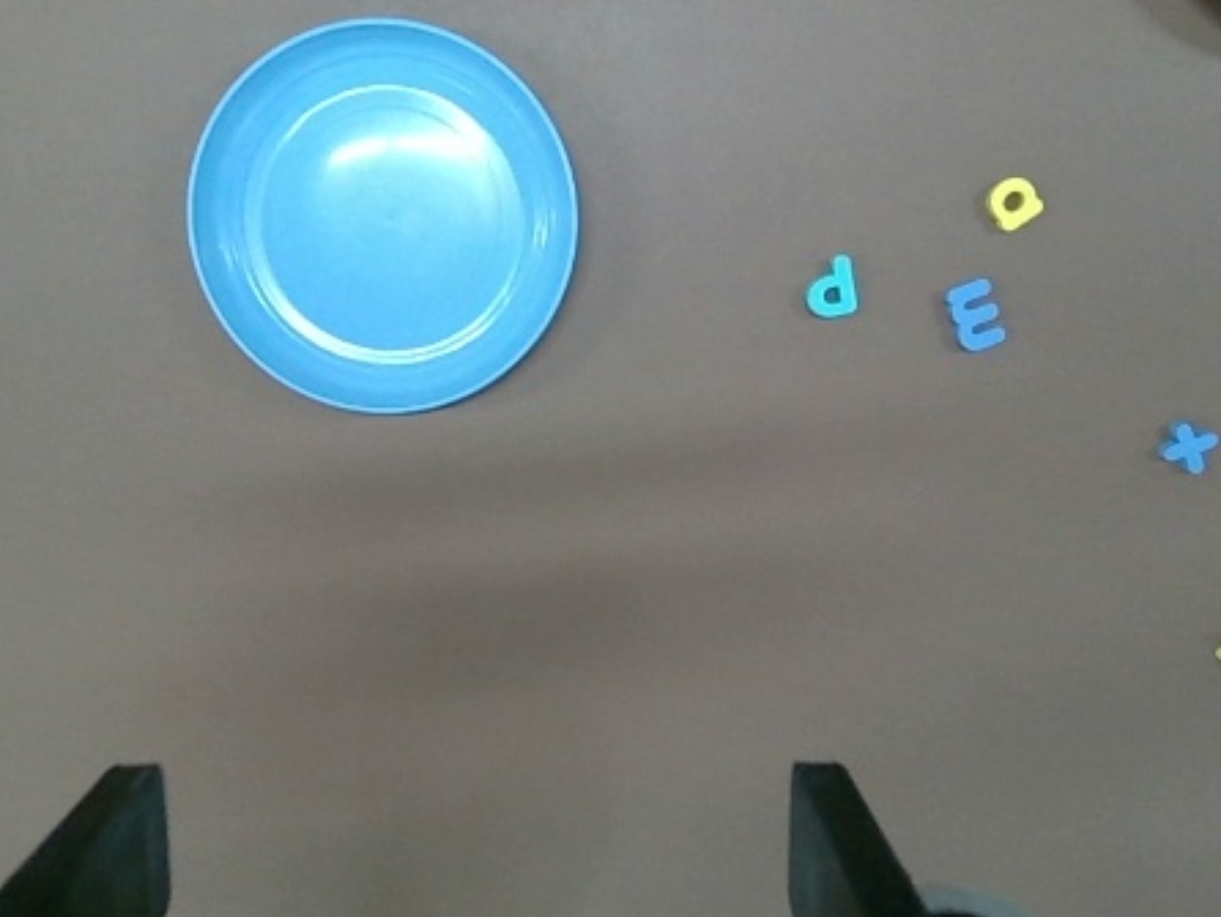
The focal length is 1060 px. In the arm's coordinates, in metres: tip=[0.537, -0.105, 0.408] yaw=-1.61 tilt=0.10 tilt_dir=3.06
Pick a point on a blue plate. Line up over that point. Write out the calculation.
Blue plate: pixel (384, 190)
Where the gripper would land: (532, 360)
Error right in the image ≈ -0.075 m
Error up in the image ≈ 0.091 m
Image right, in the arm's axes = (cos(yaw), sin(yaw)) = (cos(-1.61), sin(-1.61)) = (-0.039, -0.999)
Image up, in the arm's axes = (-sin(yaw), cos(yaw)) = (0.999, -0.039)
Move = error right × image right + error up × image up = -0.075 × (-0.039, -0.999) + 0.091 × (0.999, -0.039) = (0.094, 0.071) m
Goal = tip + move = (0.537, -0.105) + (0.094, 0.071) = (0.631, -0.034) m
Length of the move = √(0.094² + 0.071²) = 0.118 m
Already lined up (within 0.02 m)? 0.118 ≥ 0.02, so no
